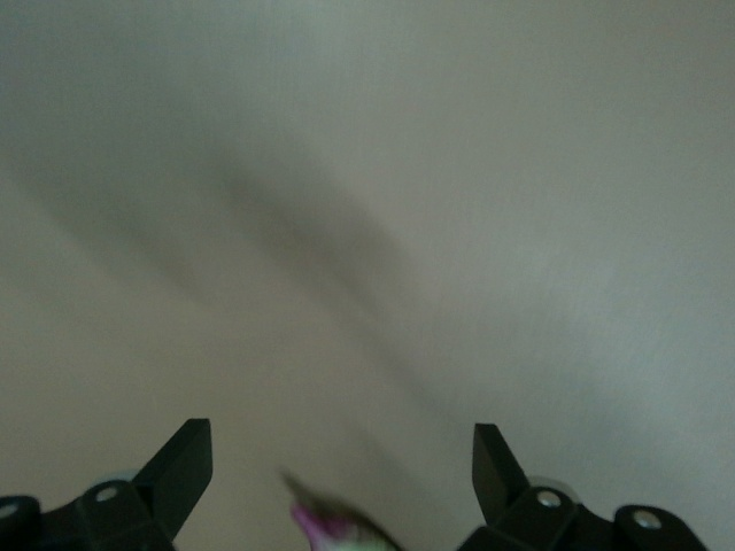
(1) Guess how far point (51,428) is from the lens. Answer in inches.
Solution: 11 inches.
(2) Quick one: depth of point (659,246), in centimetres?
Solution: 23 centimetres.
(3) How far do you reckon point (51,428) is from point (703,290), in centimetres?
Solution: 39 centimetres.
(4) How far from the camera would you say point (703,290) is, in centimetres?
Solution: 24 centimetres.
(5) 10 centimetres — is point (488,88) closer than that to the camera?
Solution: No.
